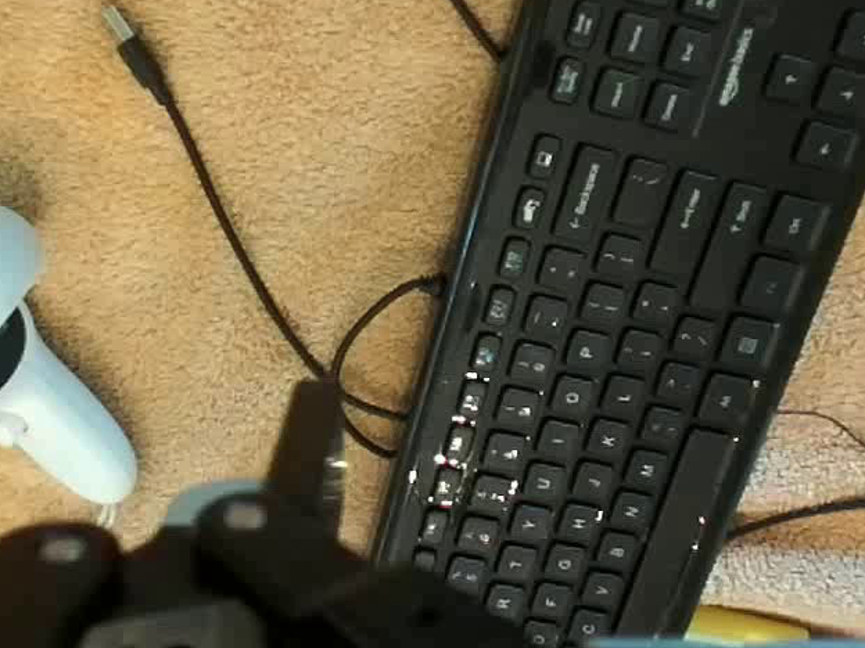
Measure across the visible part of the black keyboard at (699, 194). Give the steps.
True size ~ 13.5 cm
Edge pixels: (495, 112), (839, 251)
Size in the image = sqrt((839 - 495)**2 + (251 - 112)**2) = 371 px
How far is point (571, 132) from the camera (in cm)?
35.0
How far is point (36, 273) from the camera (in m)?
0.36
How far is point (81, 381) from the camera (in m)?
0.41
